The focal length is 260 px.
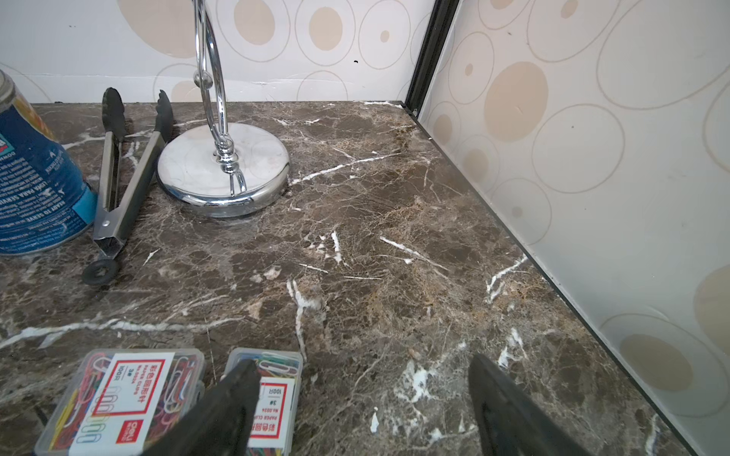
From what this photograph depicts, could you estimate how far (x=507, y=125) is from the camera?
0.410 meters

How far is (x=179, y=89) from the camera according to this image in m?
0.412

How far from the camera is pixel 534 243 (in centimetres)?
40.0

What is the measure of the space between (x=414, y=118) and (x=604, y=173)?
0.332 meters

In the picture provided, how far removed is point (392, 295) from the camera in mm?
260

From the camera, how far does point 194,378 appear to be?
6.68 inches

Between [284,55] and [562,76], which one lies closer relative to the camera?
[562,76]

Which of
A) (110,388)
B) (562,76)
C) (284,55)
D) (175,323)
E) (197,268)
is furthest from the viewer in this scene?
(284,55)

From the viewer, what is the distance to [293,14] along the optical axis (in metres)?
0.404

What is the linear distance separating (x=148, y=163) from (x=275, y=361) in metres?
0.250

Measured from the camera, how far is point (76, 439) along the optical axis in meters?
0.142

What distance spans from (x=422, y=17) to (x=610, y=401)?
581 millimetres

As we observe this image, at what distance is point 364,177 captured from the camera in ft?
1.195

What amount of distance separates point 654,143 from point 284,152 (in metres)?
0.412

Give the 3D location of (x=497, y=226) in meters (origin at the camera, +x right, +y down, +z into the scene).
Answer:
(0.184, 0.000, 0.353)

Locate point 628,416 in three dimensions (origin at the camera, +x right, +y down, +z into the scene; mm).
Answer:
(241, 161, 231)

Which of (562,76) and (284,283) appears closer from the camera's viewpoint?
(284,283)
